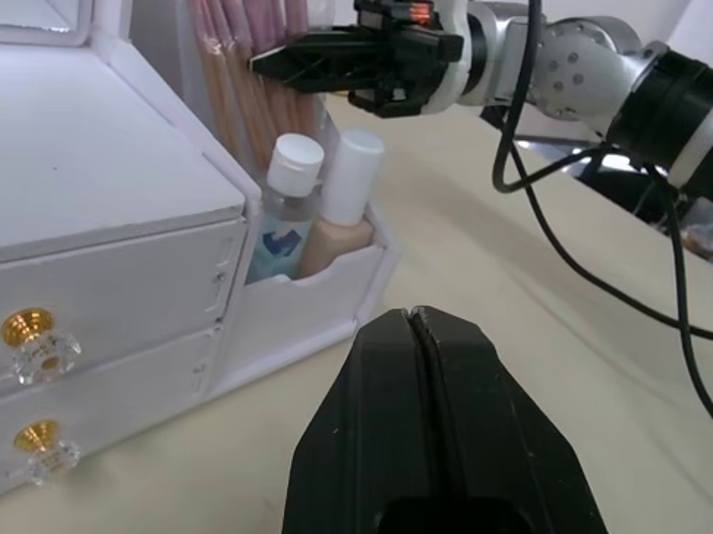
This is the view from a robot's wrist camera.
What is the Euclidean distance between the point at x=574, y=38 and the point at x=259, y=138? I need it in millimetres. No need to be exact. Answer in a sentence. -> The 3D distance between the point at x=574, y=38 and the point at x=259, y=138 comes to 185 millimetres.
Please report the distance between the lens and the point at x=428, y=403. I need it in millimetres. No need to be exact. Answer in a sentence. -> The distance from the camera to the point at x=428, y=403 comes out to 71 millimetres.
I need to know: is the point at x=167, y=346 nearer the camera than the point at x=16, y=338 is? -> no
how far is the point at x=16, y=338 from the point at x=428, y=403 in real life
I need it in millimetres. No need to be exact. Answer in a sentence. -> From the point at x=428, y=403 to the point at x=16, y=338 it is 145 millimetres.
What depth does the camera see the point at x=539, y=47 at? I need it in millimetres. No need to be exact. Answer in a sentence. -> The distance from the camera to the point at x=539, y=47 comes out to 335 millimetres.
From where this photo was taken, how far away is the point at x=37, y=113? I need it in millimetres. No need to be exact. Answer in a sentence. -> The point at x=37, y=113 has a depth from the camera of 206 millimetres.
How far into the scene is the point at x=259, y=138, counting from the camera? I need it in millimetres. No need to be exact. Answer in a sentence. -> The point at x=259, y=138 appears at a camera distance of 292 millimetres.
